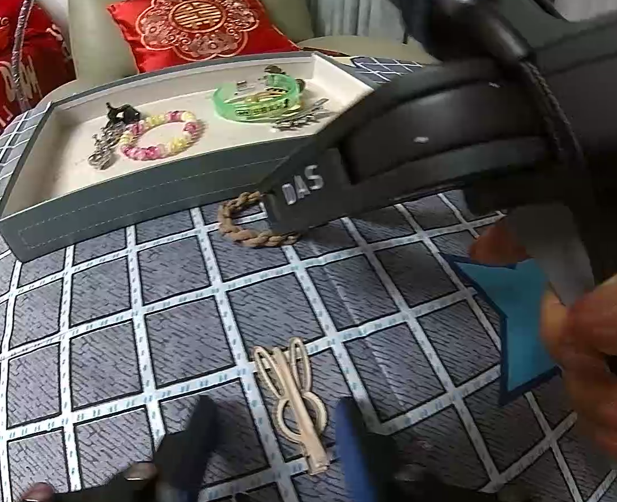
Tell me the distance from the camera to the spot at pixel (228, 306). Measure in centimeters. 15.1
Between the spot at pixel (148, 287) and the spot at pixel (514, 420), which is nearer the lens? spot at pixel (514, 420)
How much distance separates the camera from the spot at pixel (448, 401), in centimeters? 12.7
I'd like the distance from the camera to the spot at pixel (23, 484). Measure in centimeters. 8.0
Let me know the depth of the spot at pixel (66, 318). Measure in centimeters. 13.7
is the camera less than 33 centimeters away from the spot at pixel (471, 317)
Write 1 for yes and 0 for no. 1
